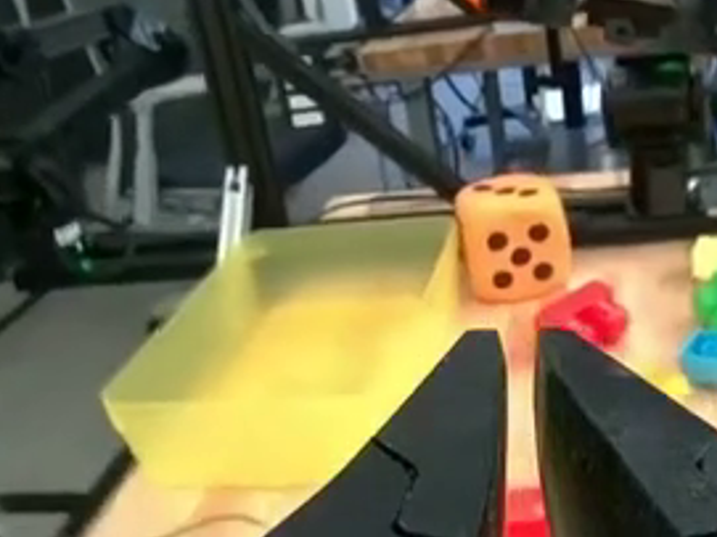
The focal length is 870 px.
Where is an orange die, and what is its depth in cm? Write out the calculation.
Position in the image: (511, 242)
Edge pixels: (502, 175), (524, 300)
Size in pixels = sqrt((524 - 502)^2 + (300 - 175)^2) = 127 px
Real size ≈ 10.2 cm
Distance from the camera = focal length * real size / size in pixels = 870 * 10.2 / 127 = 69.9 cm
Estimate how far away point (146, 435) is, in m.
0.516
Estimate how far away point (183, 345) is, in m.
0.605
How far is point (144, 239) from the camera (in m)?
0.921
